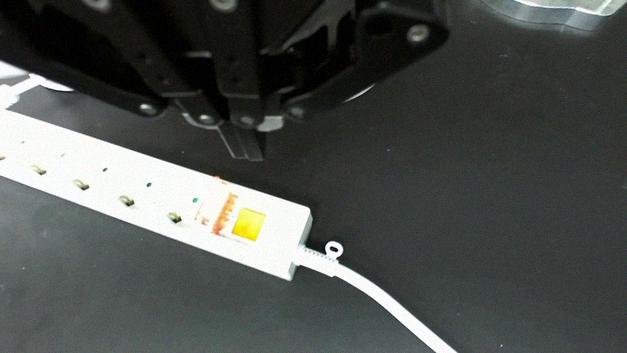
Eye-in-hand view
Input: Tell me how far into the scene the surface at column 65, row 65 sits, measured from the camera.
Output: 3.9 inches
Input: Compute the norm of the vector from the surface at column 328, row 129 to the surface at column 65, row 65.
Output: 9.8 inches
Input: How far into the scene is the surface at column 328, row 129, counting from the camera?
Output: 13.1 inches
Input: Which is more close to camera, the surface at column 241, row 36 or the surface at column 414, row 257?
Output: The surface at column 241, row 36
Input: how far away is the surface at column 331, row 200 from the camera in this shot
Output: 12.0 inches
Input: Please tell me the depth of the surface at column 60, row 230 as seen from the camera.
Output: 12.1 inches
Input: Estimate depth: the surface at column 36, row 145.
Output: 11.8 inches
